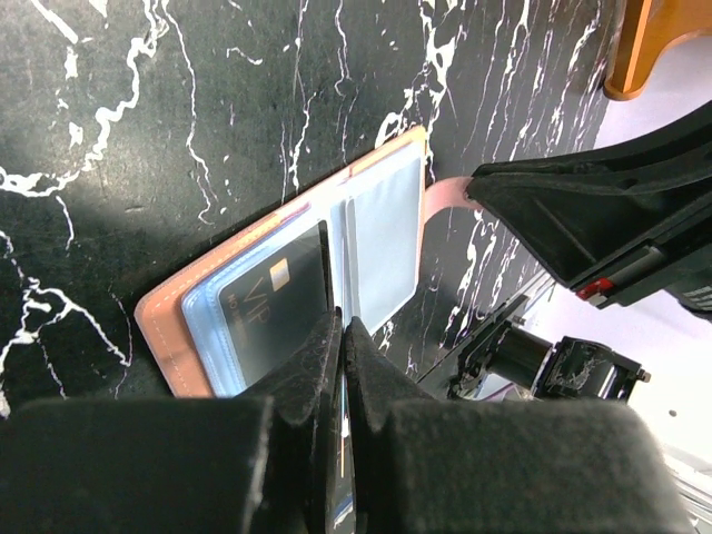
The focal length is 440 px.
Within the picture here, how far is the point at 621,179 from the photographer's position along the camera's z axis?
20.4 centimetres

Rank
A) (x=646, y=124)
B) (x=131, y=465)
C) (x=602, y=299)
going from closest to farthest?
(x=131, y=465) → (x=602, y=299) → (x=646, y=124)

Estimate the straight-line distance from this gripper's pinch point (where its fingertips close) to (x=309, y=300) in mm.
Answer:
35

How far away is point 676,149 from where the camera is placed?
0.678 feet

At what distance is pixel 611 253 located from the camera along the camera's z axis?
0.219 m

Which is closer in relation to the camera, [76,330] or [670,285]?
[76,330]

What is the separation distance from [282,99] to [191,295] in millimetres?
69

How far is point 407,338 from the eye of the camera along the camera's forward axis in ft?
1.018

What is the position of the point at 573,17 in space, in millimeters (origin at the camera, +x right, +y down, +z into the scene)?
(179, -201, 342)

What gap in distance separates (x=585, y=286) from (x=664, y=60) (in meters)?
0.528

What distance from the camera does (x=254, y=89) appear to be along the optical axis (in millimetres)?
133

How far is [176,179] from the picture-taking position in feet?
0.405

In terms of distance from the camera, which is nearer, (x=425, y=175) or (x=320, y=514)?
(x=320, y=514)

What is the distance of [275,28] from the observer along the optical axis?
131 mm

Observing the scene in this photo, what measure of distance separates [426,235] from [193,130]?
17.6 cm

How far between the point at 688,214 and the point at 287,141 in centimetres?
17.4

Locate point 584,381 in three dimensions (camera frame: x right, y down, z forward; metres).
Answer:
(0.242, 0.113, 0.442)

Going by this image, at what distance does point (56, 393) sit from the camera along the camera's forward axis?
0.118 meters

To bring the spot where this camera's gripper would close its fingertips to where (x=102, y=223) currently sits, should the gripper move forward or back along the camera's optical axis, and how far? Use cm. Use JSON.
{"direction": "back", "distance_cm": 3.8}

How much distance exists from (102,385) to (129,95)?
8.3 centimetres

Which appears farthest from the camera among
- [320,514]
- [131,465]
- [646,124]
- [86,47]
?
[646,124]

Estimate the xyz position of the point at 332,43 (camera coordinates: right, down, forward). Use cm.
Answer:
(-0.6, -7.9, 15.1)

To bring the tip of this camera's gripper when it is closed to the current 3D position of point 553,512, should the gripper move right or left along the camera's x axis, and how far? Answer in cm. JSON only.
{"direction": "right", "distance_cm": 1.6}

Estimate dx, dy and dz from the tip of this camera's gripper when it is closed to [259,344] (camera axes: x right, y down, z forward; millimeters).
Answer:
(-31, 9, 15)

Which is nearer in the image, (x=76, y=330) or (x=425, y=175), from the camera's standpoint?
(x=76, y=330)

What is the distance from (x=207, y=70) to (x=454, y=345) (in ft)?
1.144

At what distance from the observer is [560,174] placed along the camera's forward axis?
225mm
